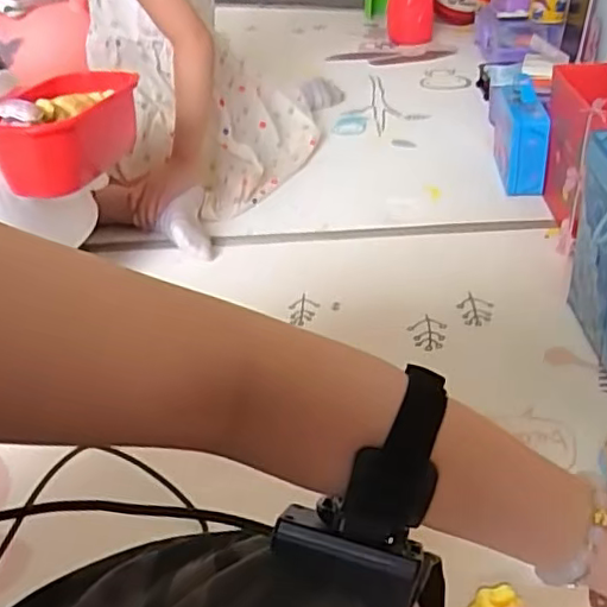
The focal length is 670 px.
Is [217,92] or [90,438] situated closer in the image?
[90,438]

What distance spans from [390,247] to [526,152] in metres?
0.26

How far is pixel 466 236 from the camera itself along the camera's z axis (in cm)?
97.8

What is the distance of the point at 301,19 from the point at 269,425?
85.62 inches

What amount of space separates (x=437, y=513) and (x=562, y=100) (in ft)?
2.60

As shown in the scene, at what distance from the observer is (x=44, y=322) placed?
23.8 cm

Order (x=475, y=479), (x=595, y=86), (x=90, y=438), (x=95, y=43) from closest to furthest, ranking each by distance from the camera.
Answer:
(x=90, y=438) → (x=475, y=479) → (x=595, y=86) → (x=95, y=43)

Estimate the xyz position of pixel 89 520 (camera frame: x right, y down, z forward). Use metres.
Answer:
(-0.177, 0.183, 0.617)

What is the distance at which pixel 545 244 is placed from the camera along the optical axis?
3.058 ft

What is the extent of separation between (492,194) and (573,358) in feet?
1.38

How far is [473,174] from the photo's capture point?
3.647ft

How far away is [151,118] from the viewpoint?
1.10 m

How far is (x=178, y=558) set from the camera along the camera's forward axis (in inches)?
14.99

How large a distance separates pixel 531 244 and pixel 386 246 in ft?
0.70

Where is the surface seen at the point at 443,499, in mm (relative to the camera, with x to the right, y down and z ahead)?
(64, 87, 298)

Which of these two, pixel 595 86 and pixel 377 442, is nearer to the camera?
pixel 377 442

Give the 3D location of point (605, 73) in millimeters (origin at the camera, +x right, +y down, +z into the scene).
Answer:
(432, -331, 890)

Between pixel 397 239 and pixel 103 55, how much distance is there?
22.15 inches

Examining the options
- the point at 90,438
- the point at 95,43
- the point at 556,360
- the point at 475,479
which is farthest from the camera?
the point at 95,43

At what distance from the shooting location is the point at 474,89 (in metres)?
1.50

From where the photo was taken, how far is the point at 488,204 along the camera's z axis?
1.05 meters

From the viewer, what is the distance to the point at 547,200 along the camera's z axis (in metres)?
1.02

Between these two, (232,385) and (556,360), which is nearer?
(232,385)
